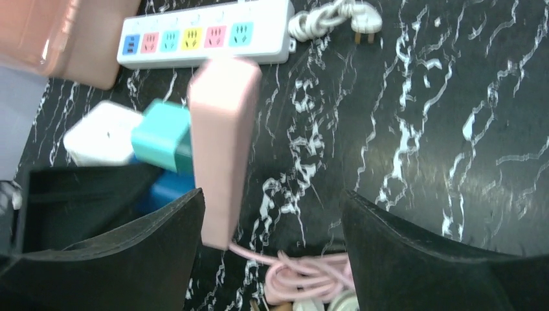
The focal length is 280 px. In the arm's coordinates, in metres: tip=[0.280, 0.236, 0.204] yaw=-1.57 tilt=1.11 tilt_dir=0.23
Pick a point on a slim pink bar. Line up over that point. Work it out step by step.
Slim pink bar: at (223, 85)
Going straight down, the gripper lands at: (340, 202)
Offset right in the image ≈ -0.015 m
Offset up in the image ≈ 0.054 m
Image right, in the arm's axes = (cos(yaw), sin(yaw)) = (cos(-1.57), sin(-1.57)) = (0.001, -1.000)
Image up, in the arm's axes = (-sin(yaw), cos(yaw)) = (1.000, 0.001)
Move = offset right * image right + offset up * image up = -0.015 * (0.001, -1.000) + 0.054 * (1.000, 0.001) = (0.054, 0.015) m
New position = tip + move = (0.280, 0.236) + (0.054, 0.015) = (0.334, 0.251) m
Distance to move = sqrt(0.054^2 + 0.015^2) = 0.056 m
Lined up before moving (within 0.02 m)? 0.056 >= 0.02, so no
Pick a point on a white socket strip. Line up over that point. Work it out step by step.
White socket strip: at (172, 39)
Going straight down, the gripper lands at: (340, 202)
Offset right in the image ≈ -0.231 m
Offset up in the image ≈ 0.245 m
Image right, in the arm's axes = (cos(yaw), sin(yaw)) = (cos(-1.57), sin(-1.57)) = (0.001, -1.000)
Image up, in the arm's axes = (-sin(yaw), cos(yaw)) = (1.000, 0.001)
Move = offset right * image right + offset up * image up = -0.231 * (0.001, -1.000) + 0.245 * (1.000, 0.001) = (0.245, 0.231) m
New position = tip + move = (0.280, 0.236) + (0.245, 0.231) = (0.525, 0.467) m
Distance to move = sqrt(0.245^2 + 0.231^2) = 0.337 m
Lined up before moving (within 0.02 m)? 0.337 >= 0.02, so no
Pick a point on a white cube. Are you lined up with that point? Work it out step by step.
White cube: at (98, 138)
Going straight down, the gripper lands at: (340, 202)
Offset right in the image ≈ -0.156 m
Offset up in the image ≈ 0.048 m
Image right, in the arm's axes = (cos(yaw), sin(yaw)) = (cos(-1.57), sin(-1.57)) = (0.001, -1.000)
Image up, in the arm's axes = (-sin(yaw), cos(yaw)) = (1.000, 0.001)
Move = offset right * image right + offset up * image up = -0.156 * (0.001, -1.000) + 0.048 * (1.000, 0.001) = (0.048, 0.156) m
New position = tip + move = (0.280, 0.236) + (0.048, 0.156) = (0.328, 0.392) m
Distance to move = sqrt(0.048^2 + 0.156^2) = 0.163 m
Lined up (within 0.02 m)? 0.163 >= 0.02, so no
